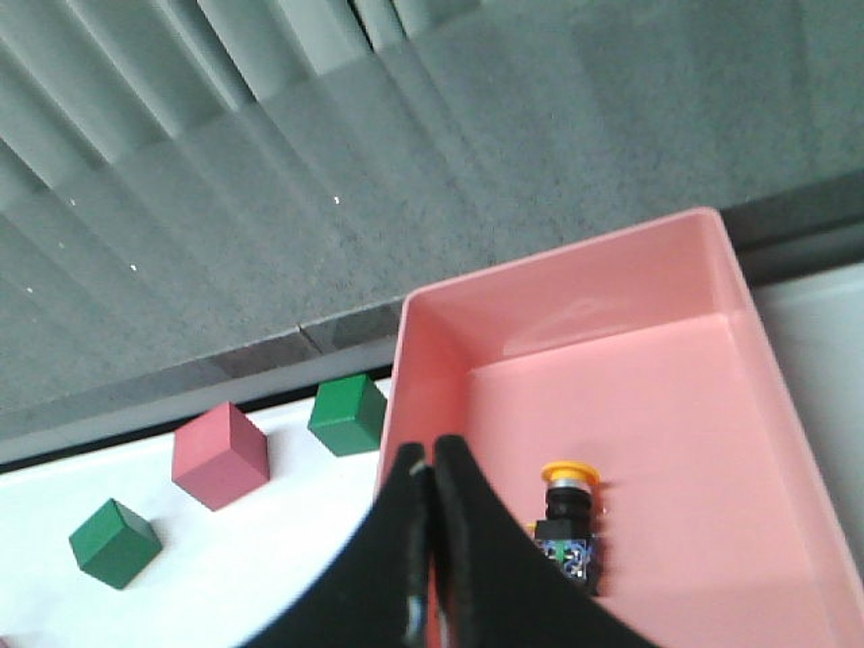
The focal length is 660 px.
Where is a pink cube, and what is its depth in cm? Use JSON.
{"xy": [220, 465], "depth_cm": 57.1}
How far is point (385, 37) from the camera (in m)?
1.008
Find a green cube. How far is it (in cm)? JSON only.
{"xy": [115, 543], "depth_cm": 56.4}
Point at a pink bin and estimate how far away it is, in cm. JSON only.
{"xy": [613, 351], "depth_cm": 51.8}
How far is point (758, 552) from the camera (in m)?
0.372
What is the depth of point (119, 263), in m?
0.850
